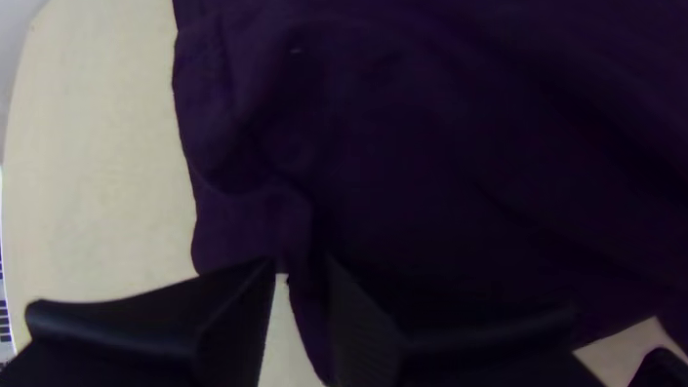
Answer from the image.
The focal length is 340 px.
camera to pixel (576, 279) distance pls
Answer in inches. 4.1 inches
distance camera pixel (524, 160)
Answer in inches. 4.4 inches
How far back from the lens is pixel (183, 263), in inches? 6.0 inches
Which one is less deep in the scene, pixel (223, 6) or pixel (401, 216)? pixel (401, 216)
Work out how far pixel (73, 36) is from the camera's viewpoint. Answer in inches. 8.4 inches
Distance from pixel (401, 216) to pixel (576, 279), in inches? 3.0 inches
